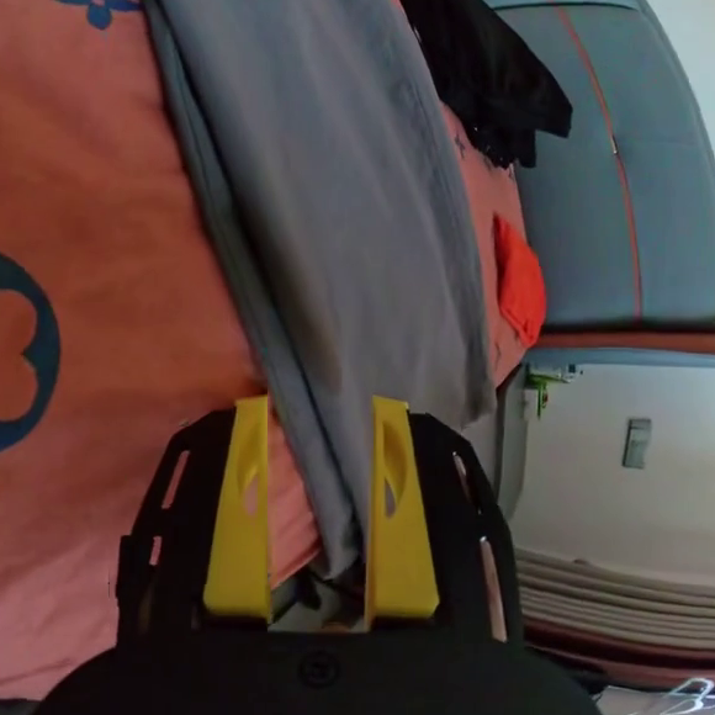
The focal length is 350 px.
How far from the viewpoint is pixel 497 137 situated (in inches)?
21.88

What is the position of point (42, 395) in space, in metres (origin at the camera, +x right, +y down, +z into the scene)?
(-0.122, 0.011, 0.098)

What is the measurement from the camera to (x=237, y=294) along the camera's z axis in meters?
0.18

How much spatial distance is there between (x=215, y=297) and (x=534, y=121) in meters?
0.69

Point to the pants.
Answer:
(307,116)

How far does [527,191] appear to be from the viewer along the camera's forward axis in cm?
85.4

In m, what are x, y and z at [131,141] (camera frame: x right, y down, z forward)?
(-0.105, -0.110, 0.128)

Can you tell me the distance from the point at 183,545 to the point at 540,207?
3.487ft

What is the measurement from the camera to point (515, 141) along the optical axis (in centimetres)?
56.9

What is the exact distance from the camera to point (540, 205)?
85.0cm

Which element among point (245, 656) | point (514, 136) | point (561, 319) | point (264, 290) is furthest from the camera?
point (561, 319)

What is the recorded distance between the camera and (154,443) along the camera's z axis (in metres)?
0.14

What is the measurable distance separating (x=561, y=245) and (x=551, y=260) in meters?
0.05

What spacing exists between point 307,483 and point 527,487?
4.717 feet

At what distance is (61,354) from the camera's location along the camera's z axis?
10.5 centimetres

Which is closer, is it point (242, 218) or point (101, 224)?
point (101, 224)

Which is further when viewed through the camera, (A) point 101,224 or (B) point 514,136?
(B) point 514,136

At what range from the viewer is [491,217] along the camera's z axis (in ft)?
2.12
